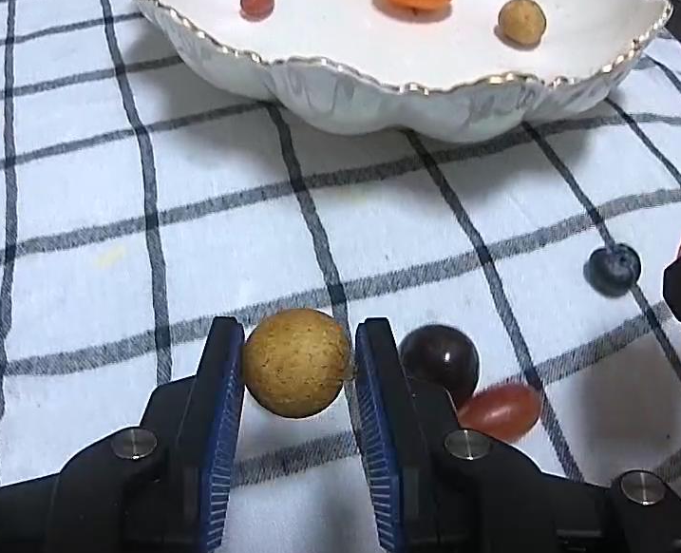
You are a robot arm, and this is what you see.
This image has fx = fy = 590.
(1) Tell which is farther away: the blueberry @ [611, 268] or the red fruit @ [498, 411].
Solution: The blueberry
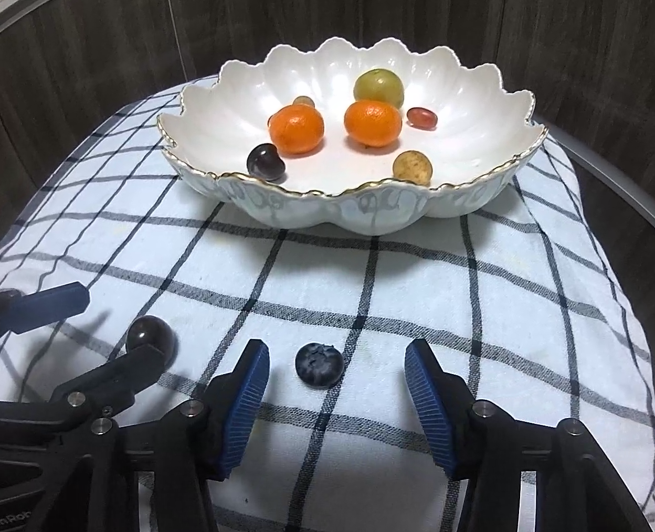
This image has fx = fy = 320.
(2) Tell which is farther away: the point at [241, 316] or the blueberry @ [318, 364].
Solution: The point at [241, 316]
